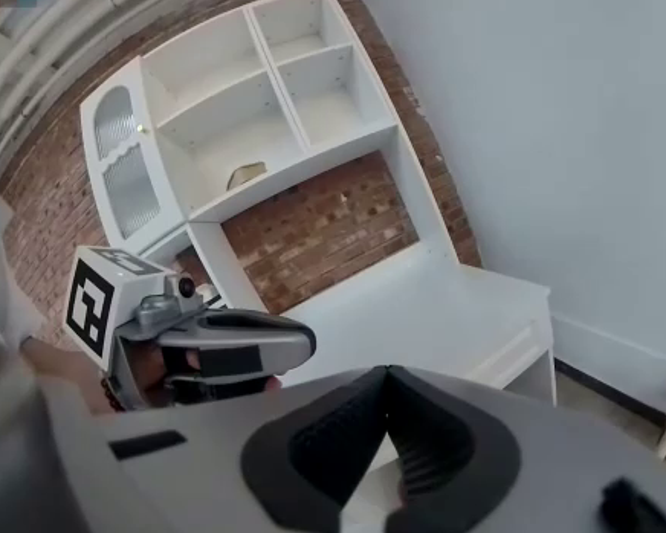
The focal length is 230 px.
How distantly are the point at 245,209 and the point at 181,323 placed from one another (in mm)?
869

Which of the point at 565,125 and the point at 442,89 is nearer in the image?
the point at 565,125

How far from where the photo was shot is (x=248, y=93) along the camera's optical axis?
25.98 inches

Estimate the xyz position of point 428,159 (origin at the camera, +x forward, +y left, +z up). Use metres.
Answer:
(0.955, -0.438, 0.513)

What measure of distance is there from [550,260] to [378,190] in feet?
2.520

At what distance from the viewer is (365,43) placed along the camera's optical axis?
852mm

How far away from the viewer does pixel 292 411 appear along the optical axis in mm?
69

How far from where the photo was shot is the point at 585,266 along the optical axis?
0.456 metres

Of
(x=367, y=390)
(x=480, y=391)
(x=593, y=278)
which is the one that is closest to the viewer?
(x=480, y=391)

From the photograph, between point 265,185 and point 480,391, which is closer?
point 480,391

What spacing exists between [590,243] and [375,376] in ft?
2.646

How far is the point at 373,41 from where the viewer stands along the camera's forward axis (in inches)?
33.37

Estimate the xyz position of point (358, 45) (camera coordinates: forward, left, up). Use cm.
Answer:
(57.1, -4.4, 72.9)

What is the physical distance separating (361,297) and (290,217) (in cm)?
43.9

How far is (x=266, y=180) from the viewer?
66.9cm

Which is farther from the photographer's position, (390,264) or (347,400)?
(390,264)

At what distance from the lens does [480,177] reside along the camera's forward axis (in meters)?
0.786

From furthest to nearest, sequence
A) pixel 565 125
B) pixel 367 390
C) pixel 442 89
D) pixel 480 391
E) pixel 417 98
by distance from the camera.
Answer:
pixel 417 98
pixel 442 89
pixel 565 125
pixel 367 390
pixel 480 391

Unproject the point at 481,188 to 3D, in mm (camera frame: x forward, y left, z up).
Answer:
(809, -625, 335)

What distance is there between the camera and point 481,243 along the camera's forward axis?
99.0cm

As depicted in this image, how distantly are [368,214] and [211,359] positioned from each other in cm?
92.1

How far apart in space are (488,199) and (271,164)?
0.907 meters

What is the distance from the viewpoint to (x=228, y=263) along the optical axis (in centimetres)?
79.5
